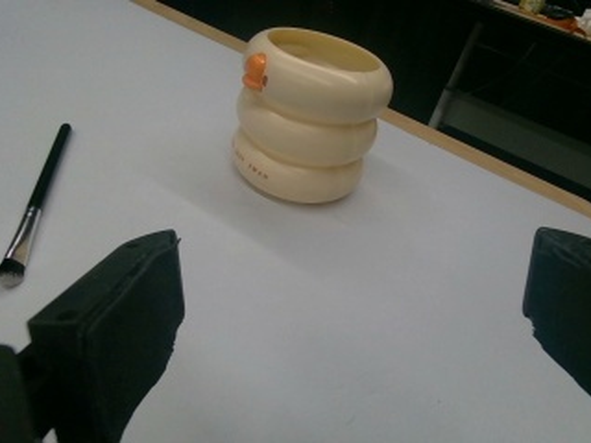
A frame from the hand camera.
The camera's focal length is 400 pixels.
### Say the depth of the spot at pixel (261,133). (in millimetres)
265 millimetres

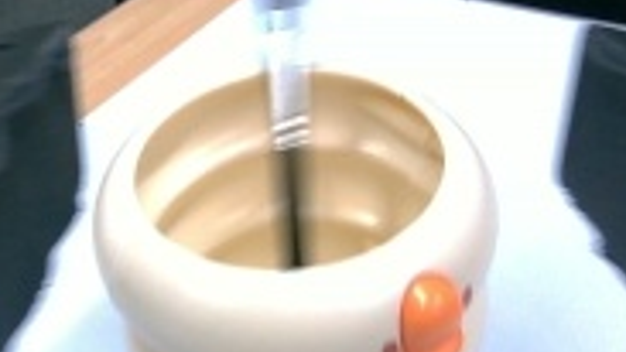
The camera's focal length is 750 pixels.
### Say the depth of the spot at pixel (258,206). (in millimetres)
231 millimetres

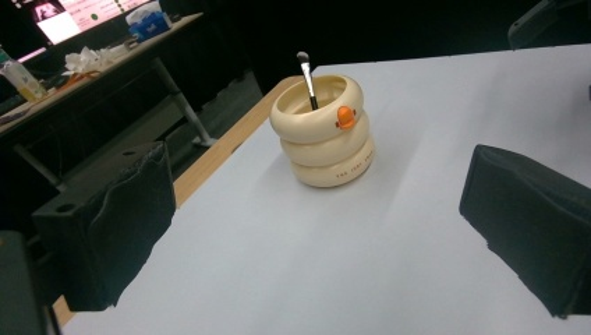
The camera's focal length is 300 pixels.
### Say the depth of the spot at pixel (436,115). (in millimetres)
387 millimetres

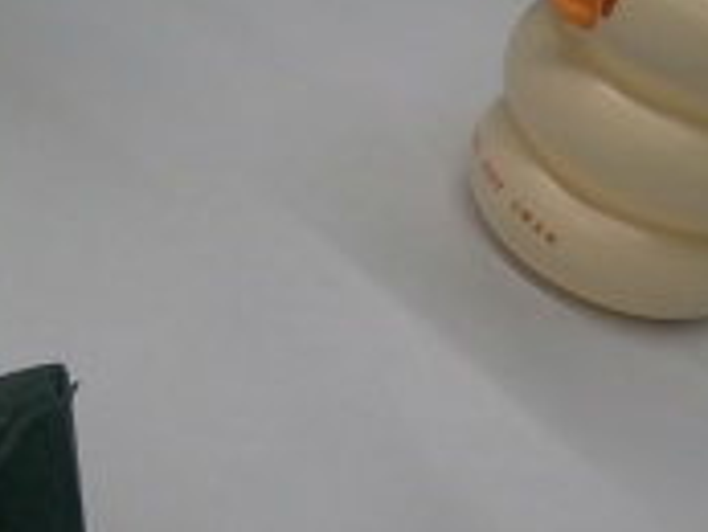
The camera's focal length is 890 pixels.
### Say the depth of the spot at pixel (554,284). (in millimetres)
272 millimetres

